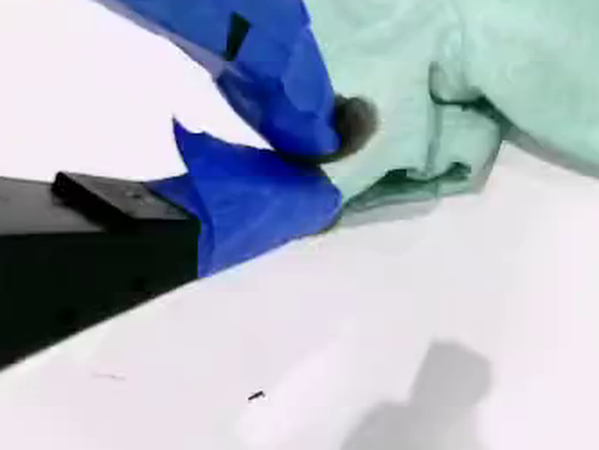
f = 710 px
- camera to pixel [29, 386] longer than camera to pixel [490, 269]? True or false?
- True
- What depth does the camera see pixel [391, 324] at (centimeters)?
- 17 cm
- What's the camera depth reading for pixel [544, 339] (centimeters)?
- 16 cm
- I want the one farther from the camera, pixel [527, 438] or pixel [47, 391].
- Pixel [47, 391]
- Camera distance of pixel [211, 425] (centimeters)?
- 19 cm
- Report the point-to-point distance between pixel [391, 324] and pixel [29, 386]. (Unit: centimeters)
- 12 cm
